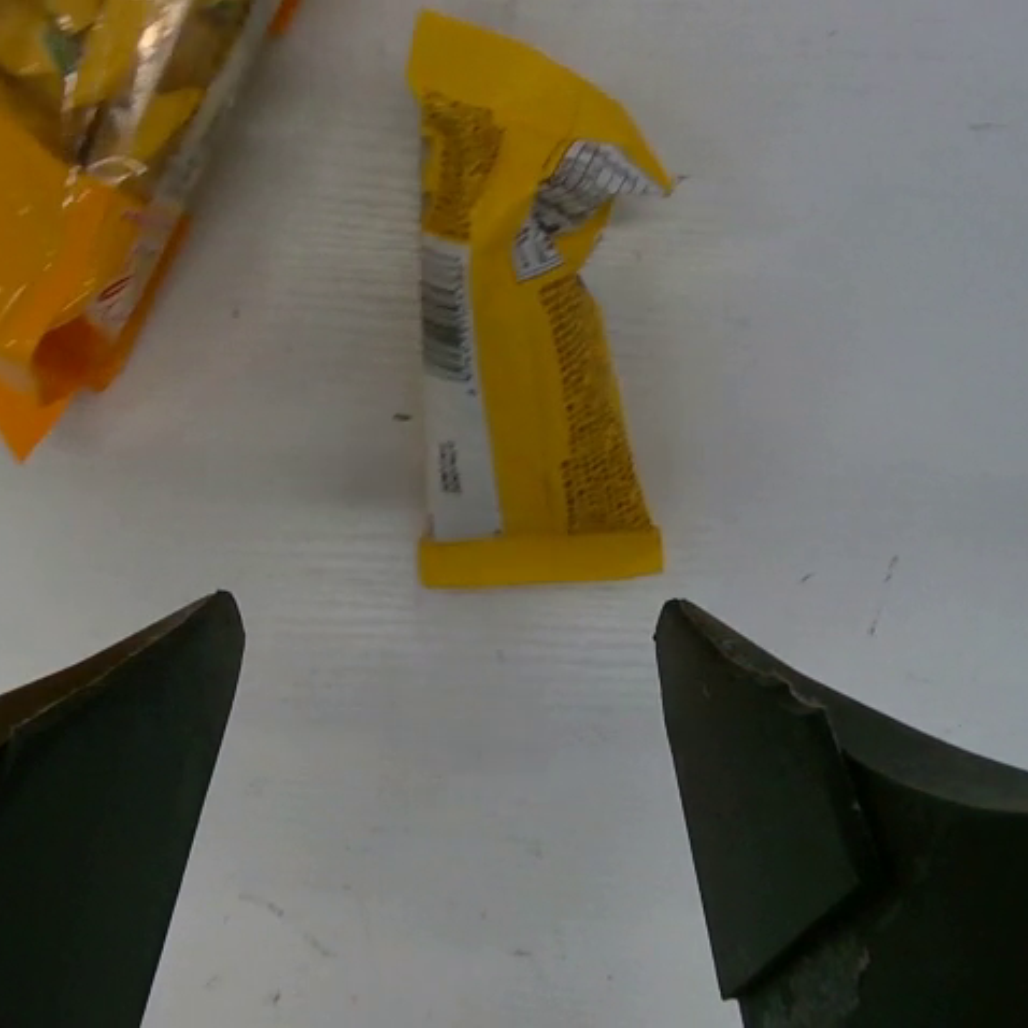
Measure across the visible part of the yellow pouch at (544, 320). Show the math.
Real span ≈ 12.2 cm
Edge pixels: (539, 54), (550, 581)
Span in the image = √((550 − 539)² + (581 − 54)²) = 527 px
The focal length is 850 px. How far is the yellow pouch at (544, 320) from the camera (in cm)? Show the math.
Depth = focal length × real span / span in the image = 850 × 12.2 / 527 = 19.7 cm
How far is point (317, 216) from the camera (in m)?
0.215
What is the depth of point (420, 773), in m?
0.252
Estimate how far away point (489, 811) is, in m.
0.255
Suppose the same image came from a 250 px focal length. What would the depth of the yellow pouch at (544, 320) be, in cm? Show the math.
Depth = focal length × real span / span in the image = 250 × 12.2 / 527 = 5.8 cm
